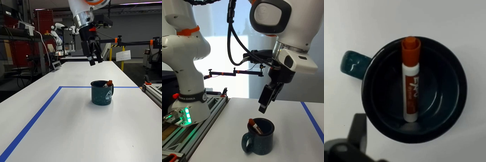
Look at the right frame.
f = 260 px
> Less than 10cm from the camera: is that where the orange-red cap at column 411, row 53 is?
no
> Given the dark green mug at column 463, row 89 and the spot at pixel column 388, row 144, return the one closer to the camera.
dark green mug at column 463, row 89
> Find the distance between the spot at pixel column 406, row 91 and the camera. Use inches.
10.7
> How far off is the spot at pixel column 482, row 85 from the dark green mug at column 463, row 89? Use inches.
4.1
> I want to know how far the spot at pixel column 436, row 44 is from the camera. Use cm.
25.4
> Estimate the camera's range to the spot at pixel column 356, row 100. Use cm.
33.0
